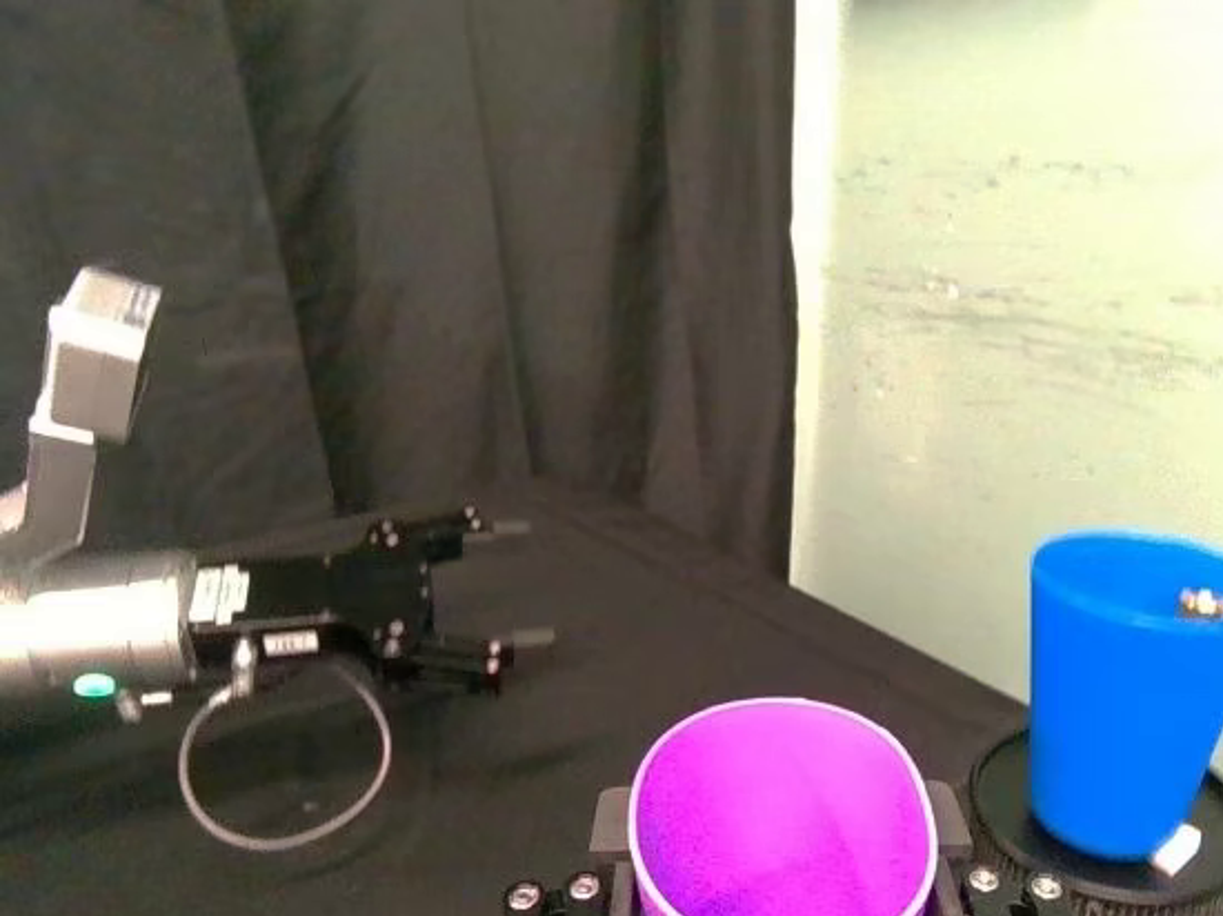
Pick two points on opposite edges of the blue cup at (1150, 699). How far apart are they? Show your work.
Real size ≈ 9.4 cm
Edge pixels: (1148, 855), (1154, 537)
Apparent size = √((1154 - 1148)² + (855 - 537)²) = 318 px
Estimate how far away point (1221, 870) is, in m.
0.250
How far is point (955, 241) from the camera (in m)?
0.815
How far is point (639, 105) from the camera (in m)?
0.833
